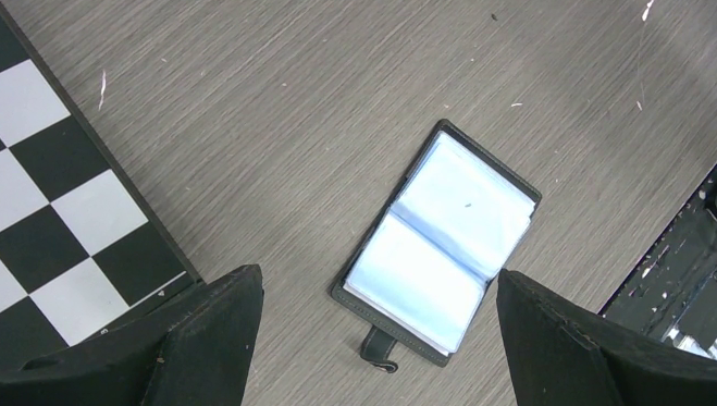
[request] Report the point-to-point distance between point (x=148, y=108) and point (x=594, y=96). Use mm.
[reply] roughly 350 mm
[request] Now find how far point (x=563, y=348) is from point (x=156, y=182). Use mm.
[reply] That's roughly 284 mm.
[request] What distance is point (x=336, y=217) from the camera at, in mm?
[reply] Maybe 338 mm.
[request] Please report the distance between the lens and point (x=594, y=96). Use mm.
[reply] I'd say 395 mm.
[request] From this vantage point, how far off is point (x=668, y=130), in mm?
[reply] Point (x=668, y=130) sits about 411 mm away.
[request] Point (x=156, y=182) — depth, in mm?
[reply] I'd say 313 mm.
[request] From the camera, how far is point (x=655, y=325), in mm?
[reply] It's 393 mm away.
